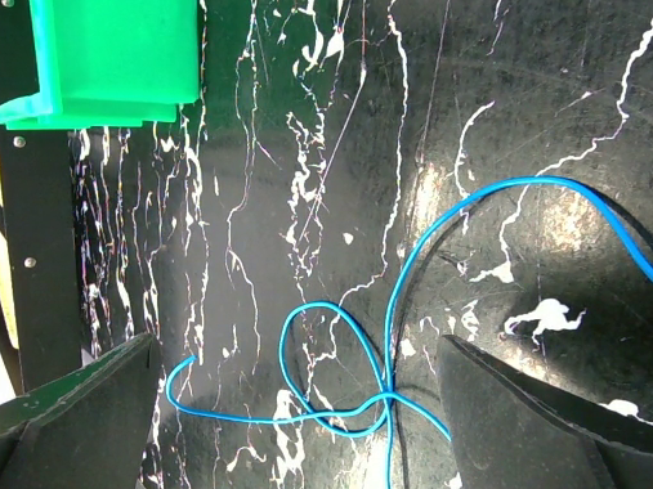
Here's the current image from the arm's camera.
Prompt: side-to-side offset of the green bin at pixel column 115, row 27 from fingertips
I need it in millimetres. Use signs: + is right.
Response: -84

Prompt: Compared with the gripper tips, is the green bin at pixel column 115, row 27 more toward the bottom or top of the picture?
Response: top

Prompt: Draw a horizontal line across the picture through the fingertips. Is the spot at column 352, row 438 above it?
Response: no

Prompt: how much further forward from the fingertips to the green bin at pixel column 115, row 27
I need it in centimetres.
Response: 16

